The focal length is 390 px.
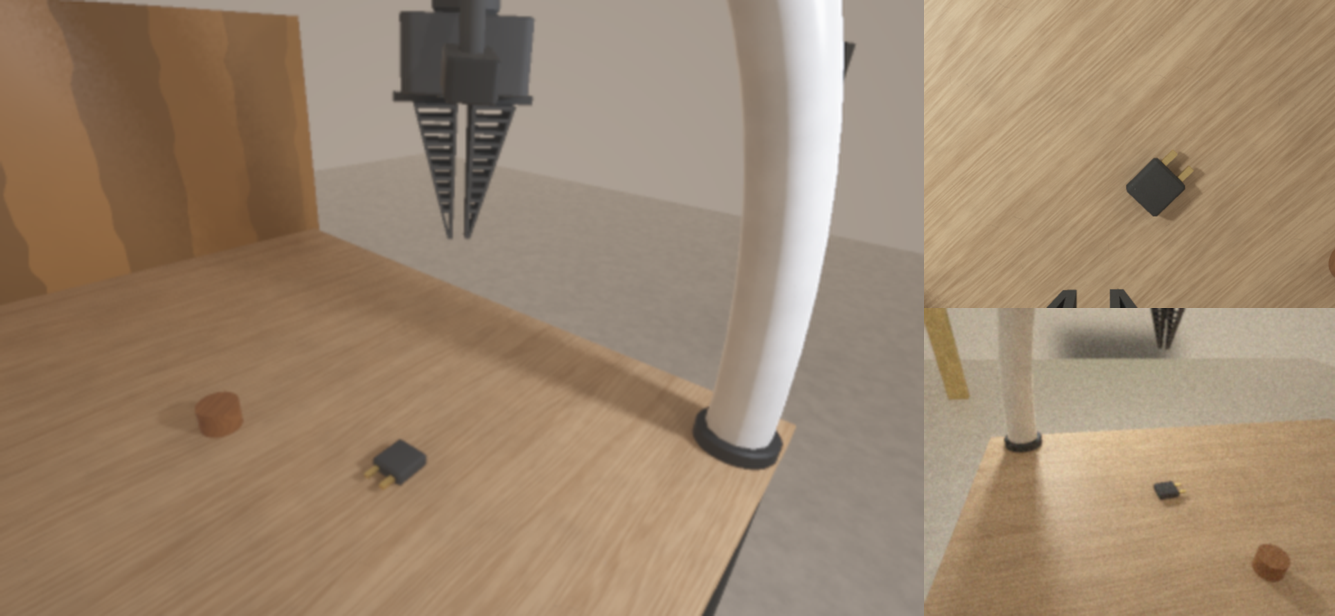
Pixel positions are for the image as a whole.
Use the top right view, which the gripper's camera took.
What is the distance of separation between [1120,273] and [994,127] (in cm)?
18.9

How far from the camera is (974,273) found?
384 mm

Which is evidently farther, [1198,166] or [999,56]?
[1198,166]

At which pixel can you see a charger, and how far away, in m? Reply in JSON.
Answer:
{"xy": [1158, 184], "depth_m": 0.363}

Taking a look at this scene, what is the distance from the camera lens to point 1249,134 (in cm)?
37.7

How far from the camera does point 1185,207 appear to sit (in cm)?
38.6

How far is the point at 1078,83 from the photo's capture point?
0.36m

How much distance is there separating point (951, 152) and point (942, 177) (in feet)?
0.09

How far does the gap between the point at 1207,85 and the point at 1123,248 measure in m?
0.18

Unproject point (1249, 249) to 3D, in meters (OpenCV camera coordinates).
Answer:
(0.121, 0.097, 0.397)

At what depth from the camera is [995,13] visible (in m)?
0.34

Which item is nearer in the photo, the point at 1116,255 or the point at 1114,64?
the point at 1114,64

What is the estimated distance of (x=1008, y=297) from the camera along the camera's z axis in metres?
0.39

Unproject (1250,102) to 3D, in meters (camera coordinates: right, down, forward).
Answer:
(0.114, -0.049, 0.371)

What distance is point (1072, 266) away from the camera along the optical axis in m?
0.39

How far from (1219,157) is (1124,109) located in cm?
10.3

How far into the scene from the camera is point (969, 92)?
0.35 metres
